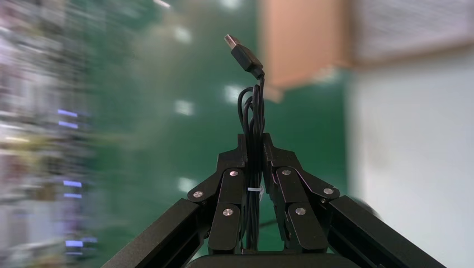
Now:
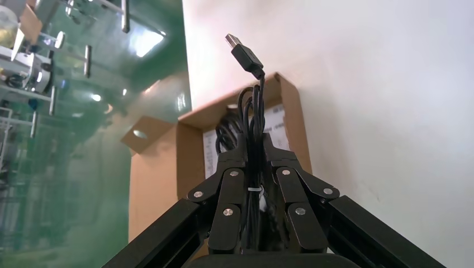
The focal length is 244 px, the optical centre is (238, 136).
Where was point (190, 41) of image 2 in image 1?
out of view
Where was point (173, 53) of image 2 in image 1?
out of view
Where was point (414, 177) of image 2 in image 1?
out of view
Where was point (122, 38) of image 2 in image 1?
out of view
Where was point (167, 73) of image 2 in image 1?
out of view
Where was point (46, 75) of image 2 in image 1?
out of view
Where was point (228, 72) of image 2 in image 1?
out of view
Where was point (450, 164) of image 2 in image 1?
out of view
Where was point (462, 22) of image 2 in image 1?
out of view
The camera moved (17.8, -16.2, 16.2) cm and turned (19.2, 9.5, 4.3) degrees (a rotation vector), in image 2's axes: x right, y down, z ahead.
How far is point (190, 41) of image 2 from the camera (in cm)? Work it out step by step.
Match in image 1: out of view, so can't triangulate
Estimated depth ~ 49.0 cm
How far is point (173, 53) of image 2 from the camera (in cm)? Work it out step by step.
Match in image 1: out of view, so can't triangulate
Estimated depth ~ 188.0 cm
